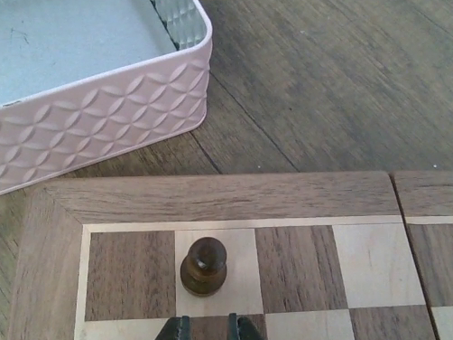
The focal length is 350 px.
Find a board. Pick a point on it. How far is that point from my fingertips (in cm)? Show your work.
Where the fingertips would meet: pixel (208, 338), depth ~ 9.5 cm
Board: pixel (323, 276), depth ~ 12.5 cm
Ahead = object depth - fingertip depth = 12.5 - 9.5 = 3.0 cm
Right of the fingertips ~ 4.2 cm
Down from the fingertips ~ -1.1 cm
Distance = sqrt(ahead**2 + right**2 + down**2) = sqrt(3.0**2 + 4.2**2 + (-1.1)**2) = 5.3 cm
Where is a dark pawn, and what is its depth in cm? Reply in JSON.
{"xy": [202, 269], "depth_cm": 9.8}
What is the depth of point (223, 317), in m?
0.12
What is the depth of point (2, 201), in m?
0.15
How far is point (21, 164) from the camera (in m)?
0.14
